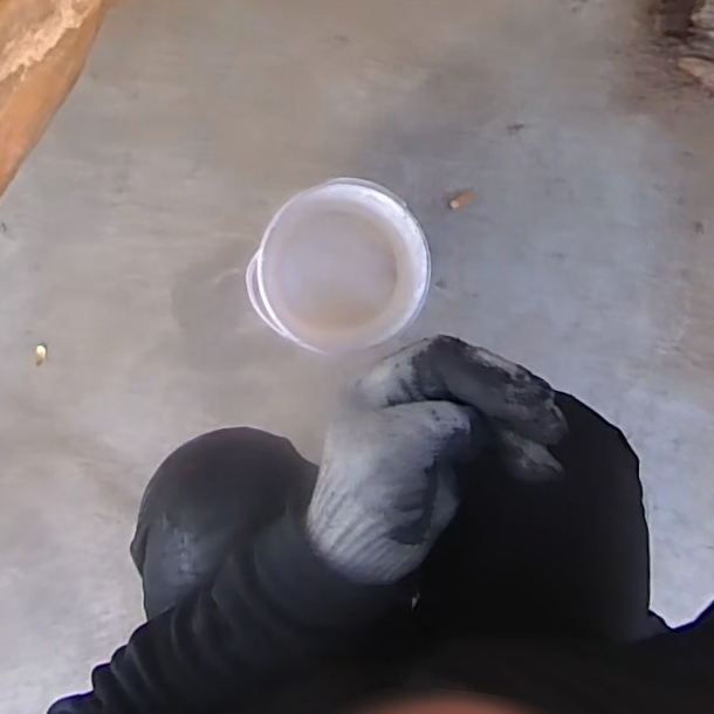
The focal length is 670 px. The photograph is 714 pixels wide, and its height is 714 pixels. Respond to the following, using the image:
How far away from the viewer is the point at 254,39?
2.429 feet

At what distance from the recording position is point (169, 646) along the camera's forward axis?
1.275 ft

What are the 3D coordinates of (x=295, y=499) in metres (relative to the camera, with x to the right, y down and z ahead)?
(-0.032, 0.075, 0.353)

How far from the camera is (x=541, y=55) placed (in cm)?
76.8

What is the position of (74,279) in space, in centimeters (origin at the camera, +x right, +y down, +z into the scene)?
(-31.8, -8.7, 75.1)

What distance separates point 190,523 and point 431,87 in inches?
21.98

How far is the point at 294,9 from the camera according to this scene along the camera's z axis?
734 mm

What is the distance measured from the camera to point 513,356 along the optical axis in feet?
2.592

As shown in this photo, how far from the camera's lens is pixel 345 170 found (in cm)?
74.9

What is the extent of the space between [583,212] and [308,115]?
0.341 meters

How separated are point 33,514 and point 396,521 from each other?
2.019 ft

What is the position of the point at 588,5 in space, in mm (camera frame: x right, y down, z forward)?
(263, -401, 761)

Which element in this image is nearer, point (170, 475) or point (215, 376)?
point (170, 475)

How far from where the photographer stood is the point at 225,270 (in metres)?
0.765

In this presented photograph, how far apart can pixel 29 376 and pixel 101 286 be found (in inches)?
5.16

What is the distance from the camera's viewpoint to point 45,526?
785 millimetres

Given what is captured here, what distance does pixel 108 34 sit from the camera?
73.2 cm

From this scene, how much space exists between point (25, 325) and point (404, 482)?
0.597 meters

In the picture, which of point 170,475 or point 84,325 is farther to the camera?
point 84,325

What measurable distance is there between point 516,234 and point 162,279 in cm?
41.5

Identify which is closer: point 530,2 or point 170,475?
point 170,475
